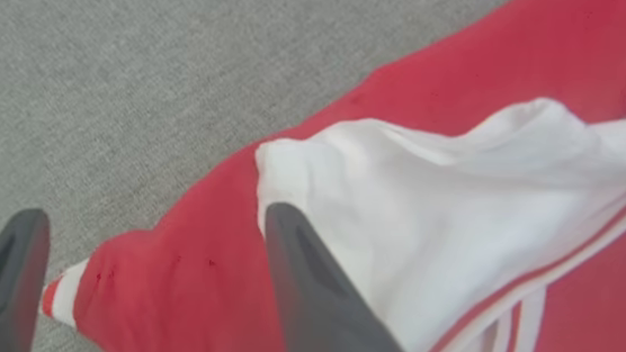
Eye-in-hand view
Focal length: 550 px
(1) Looking at this photo, is the surface at [448, 50] or the surface at [85, 196] farther from where the picture was taken? Reply in plain English.
Solution: Probably the surface at [448, 50].
(2) Looking at this photo, is the surface at [306, 126] or the surface at [559, 235] farther from where the picture was taken? Reply in plain English.
Solution: Probably the surface at [306, 126].
(3) Tell me the distance from the camera to the surface at [498, 205]. Use centimetres. A rough figure will do. Reply in plain English.
Solution: 18 cm from the camera.
